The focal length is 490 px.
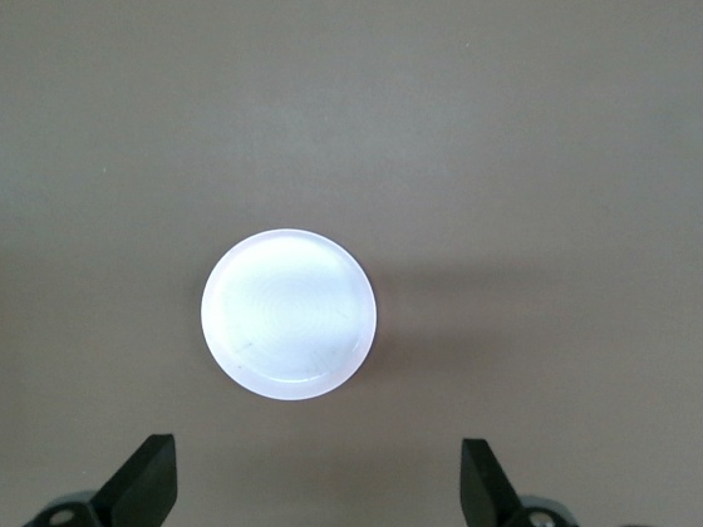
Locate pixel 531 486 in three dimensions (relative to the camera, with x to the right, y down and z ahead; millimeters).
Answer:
(206, 255, 546)

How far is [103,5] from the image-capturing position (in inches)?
19.60

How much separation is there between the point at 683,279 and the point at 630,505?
0.27 metres

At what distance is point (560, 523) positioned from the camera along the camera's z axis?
102 millimetres

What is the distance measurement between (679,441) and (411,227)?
0.39 m

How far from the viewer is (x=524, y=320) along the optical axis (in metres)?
0.53

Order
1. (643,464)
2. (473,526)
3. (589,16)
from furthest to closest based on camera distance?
(643,464), (589,16), (473,526)

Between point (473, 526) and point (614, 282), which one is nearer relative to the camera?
point (473, 526)

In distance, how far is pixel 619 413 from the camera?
21.02 inches

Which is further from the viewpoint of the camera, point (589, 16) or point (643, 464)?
point (643, 464)

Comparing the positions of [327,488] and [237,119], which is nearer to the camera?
[237,119]

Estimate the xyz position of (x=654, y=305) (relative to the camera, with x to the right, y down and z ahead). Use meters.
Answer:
(0.329, 0.046, 0.520)

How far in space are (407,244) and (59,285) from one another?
15.12 inches

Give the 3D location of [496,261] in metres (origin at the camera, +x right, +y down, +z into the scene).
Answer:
(0.155, -0.002, 0.519)

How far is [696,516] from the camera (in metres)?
0.54

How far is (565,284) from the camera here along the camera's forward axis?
1.705ft

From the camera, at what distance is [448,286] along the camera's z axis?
1.716 ft

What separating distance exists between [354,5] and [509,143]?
0.691ft

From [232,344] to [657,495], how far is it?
0.51 m

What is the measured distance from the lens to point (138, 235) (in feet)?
1.72

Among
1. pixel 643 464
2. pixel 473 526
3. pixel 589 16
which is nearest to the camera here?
pixel 473 526

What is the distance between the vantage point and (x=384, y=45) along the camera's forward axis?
496 mm

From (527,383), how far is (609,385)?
91 millimetres
